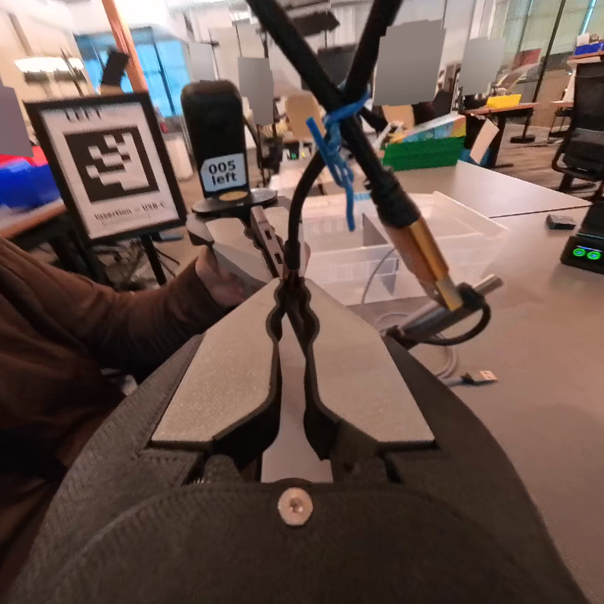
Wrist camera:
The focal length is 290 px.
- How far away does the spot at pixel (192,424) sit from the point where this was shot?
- 2.6 in
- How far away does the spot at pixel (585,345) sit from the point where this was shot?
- 13.9 in
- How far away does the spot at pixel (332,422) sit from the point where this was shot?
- 2.7 in
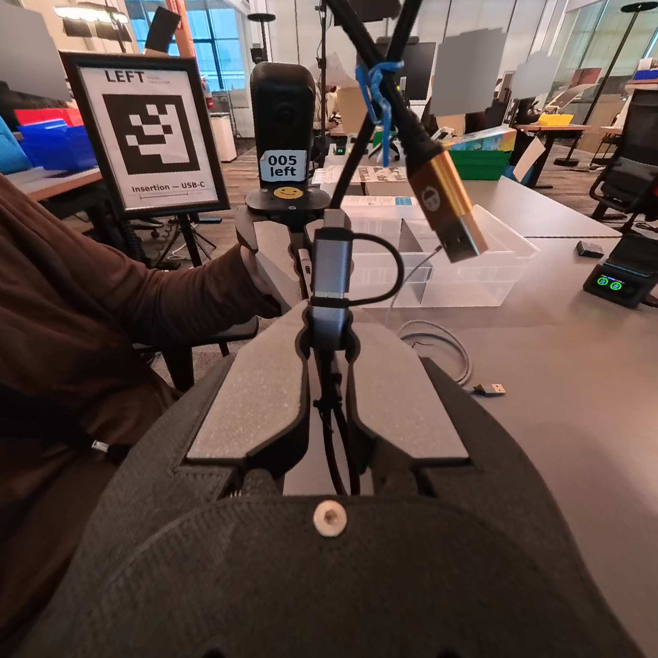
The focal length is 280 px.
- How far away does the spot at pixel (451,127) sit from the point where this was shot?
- 52.2 in
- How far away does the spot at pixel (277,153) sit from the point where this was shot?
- 8.9 in
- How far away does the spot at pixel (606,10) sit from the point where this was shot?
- 169.1 in
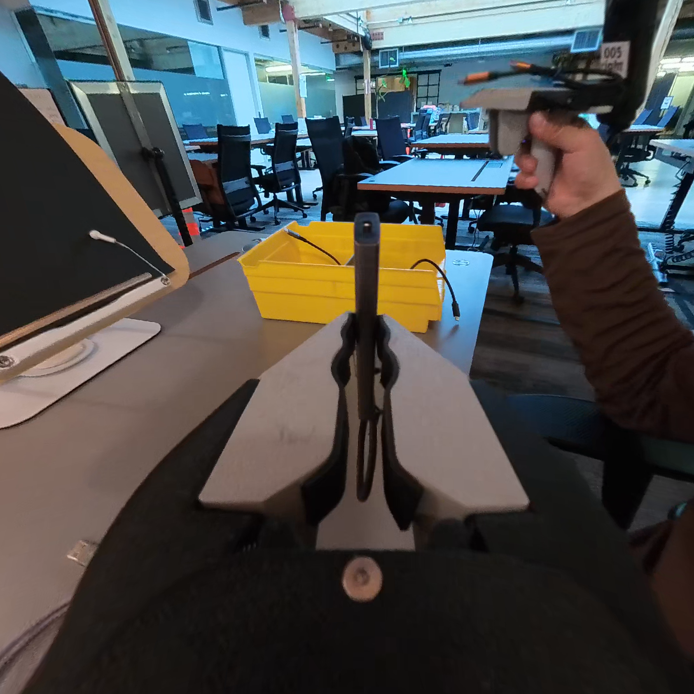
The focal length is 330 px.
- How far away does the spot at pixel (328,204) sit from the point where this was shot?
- 89.2 in
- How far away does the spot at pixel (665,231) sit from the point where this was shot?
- 117.4 in
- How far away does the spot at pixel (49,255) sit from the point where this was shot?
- 15.3 in
